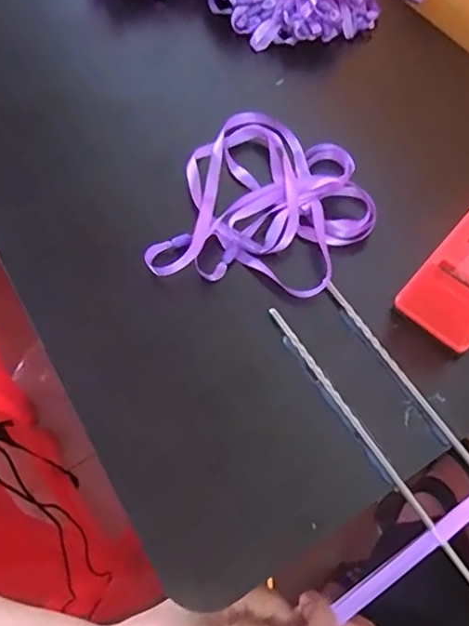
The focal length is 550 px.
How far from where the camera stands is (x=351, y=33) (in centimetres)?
56.1

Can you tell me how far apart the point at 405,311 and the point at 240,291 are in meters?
0.123

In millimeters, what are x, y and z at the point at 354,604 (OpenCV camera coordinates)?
(76, 182, 347)

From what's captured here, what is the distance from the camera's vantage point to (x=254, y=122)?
48.9 cm

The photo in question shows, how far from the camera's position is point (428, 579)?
17.29 inches

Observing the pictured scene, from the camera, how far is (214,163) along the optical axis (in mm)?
481

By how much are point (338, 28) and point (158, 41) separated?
20.3 centimetres

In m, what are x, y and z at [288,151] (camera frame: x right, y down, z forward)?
(0.048, -0.142, 0.477)

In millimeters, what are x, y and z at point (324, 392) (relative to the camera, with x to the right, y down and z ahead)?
(62, 54, 373)

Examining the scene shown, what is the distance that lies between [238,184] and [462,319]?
22.1 centimetres

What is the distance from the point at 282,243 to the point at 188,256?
7.3cm

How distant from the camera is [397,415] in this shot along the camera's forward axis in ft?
1.209

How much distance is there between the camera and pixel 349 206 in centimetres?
46.1

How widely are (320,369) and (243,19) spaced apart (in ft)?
1.280

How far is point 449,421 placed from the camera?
0.367m

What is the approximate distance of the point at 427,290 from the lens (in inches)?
14.29

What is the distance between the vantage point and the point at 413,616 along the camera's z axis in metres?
0.431
